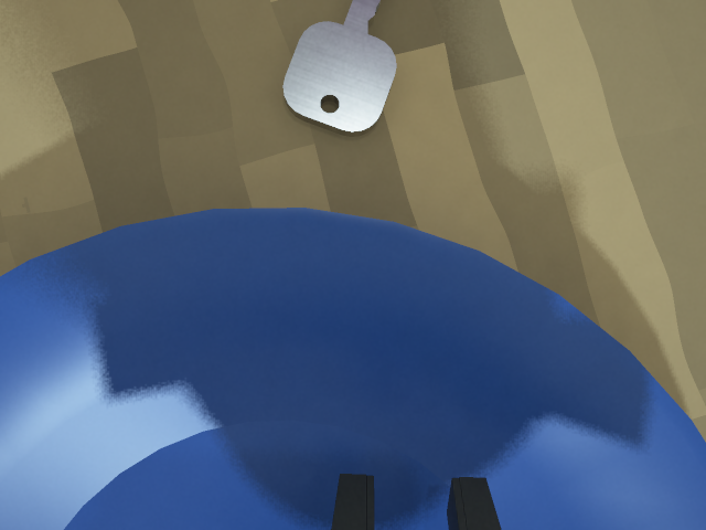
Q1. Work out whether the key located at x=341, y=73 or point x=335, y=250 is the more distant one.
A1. The key located at x=341, y=73

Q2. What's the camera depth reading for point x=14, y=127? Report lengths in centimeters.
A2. 12.7 centimeters

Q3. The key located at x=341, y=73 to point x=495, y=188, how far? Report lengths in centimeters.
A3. 4.1 centimeters

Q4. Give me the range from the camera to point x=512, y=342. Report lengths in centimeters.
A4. 11.0 centimeters

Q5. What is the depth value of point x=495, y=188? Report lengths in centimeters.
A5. 13.2 centimeters

